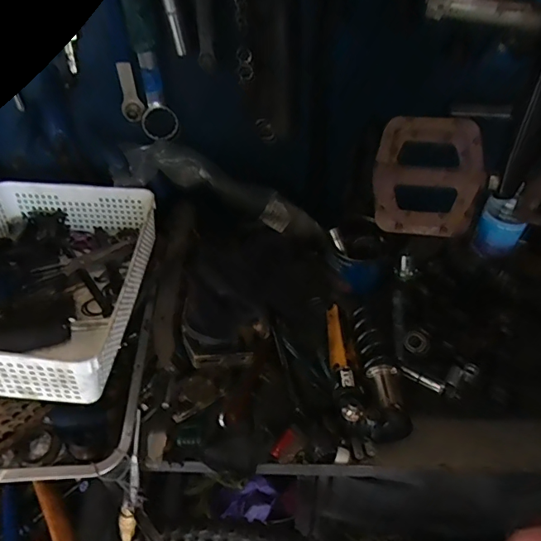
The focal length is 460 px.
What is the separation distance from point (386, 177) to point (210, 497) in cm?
88.9

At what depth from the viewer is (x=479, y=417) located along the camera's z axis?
2.007ft

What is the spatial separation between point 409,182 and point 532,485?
1.418 feet

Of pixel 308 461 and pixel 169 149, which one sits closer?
pixel 308 461

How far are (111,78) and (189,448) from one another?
50.8 cm

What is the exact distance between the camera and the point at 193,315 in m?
0.604

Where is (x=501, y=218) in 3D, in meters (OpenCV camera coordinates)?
(0.369, -0.083, 0.742)

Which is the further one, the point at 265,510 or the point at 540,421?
the point at 265,510

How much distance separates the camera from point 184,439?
0.581m

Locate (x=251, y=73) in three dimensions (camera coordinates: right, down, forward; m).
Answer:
(-0.026, -0.262, 0.618)

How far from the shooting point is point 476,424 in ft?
1.990

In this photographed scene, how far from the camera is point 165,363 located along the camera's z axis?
0.582 m

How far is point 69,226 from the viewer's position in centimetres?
73.7

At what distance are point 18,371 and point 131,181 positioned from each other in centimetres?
33.2

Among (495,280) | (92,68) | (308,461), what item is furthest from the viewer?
(495,280)

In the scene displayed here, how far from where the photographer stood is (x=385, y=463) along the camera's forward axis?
566 millimetres

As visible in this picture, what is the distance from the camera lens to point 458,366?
655 mm

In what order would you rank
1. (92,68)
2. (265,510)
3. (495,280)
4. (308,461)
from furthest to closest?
(265,510), (495,280), (92,68), (308,461)

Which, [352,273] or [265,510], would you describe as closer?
[352,273]

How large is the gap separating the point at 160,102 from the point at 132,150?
0.268 feet

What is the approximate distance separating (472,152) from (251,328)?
0.344 m

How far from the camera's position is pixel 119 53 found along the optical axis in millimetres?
623

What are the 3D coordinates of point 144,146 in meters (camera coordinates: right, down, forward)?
(-0.188, -0.186, 0.693)
